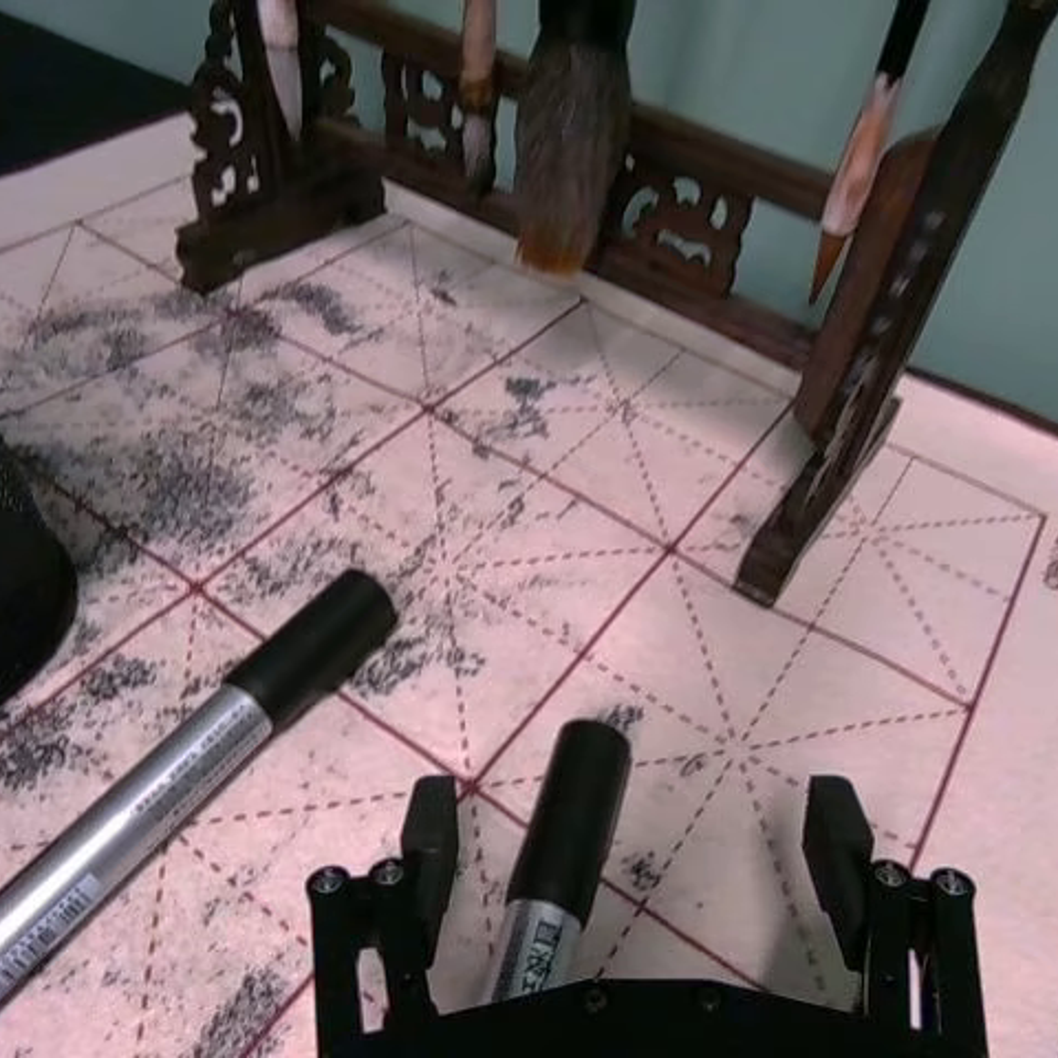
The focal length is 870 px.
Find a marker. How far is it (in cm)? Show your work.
Location: (124, 827)
Opposite edges: (108, 790), (159, 845)
Apparent size = √((159 − 108)² + (845 − 790)²) = 75 px
True size ≈ 1.6 cm
Depth = focal length × true size ÷ apparent size = 870 × 1.6 ÷ 75 = 18.6 cm
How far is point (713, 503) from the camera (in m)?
0.290
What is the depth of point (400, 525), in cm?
26.8
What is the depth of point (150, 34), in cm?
47.8
